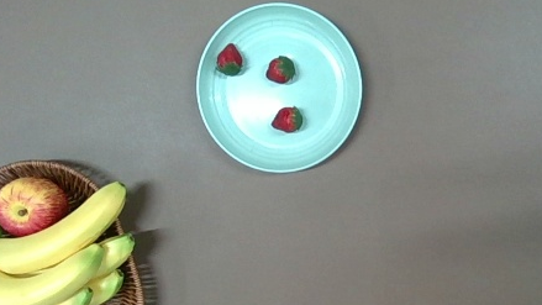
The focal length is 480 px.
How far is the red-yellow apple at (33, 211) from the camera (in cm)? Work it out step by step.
Actual size ≈ 6.5 cm
Edge pixels: (15, 179), (43, 229)
Size in the image = √((43 − 15)² + (229 − 179)²) = 57 px
Depth = focal length × actual size / size in the image = 480 × 6.5 / 57 = 54.7 cm
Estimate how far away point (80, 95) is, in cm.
59.9
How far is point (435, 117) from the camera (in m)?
0.601
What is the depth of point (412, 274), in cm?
63.5
